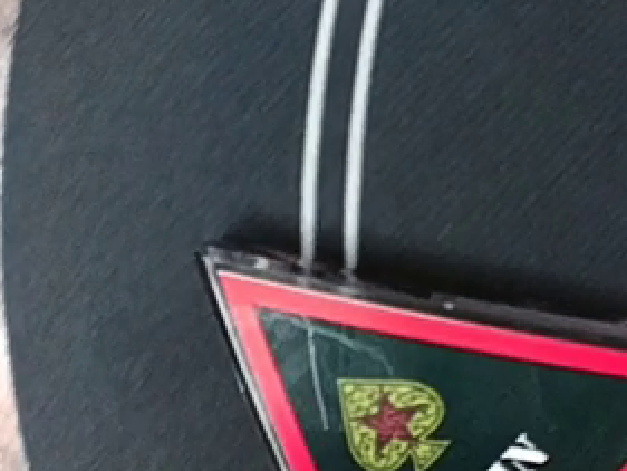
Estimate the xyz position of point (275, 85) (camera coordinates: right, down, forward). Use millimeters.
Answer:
(-5, -19, 96)

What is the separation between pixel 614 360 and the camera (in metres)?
0.081

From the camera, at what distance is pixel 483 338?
8.3cm

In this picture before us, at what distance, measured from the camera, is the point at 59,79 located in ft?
0.332

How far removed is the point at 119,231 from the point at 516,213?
5.2cm

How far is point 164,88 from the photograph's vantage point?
0.098 metres

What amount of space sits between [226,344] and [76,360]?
0.027 metres

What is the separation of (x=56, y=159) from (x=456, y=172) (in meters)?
0.054

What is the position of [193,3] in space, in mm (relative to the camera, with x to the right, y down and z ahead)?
(-16, -30, 97)

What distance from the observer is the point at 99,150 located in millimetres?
101

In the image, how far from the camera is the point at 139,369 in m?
0.101

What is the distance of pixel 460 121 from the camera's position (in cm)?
9.2

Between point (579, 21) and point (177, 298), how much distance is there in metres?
0.063

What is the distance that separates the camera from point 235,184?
98 millimetres

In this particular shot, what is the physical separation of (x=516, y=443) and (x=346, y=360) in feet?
0.071

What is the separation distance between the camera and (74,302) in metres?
0.103

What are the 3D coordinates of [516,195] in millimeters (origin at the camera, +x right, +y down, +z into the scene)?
(25, -5, 91)

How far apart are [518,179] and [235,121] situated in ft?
0.120
